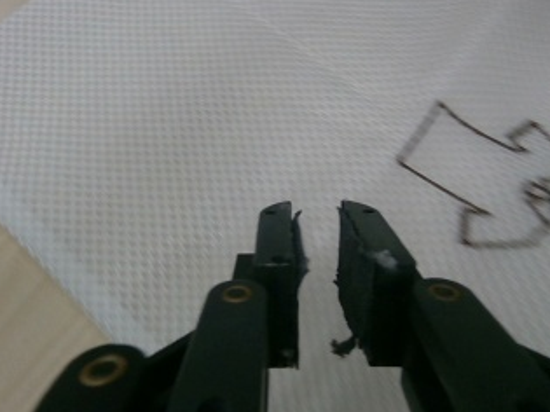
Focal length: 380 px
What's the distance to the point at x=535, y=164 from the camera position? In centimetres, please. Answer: 15 cm
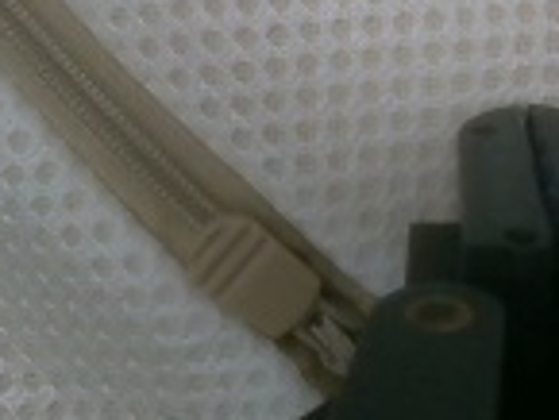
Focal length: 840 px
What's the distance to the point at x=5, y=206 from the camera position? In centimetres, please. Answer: 13 cm
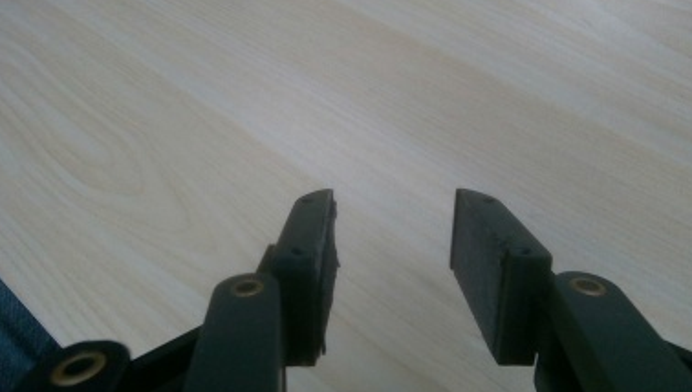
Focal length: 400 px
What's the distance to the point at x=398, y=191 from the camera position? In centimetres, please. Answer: 16 cm
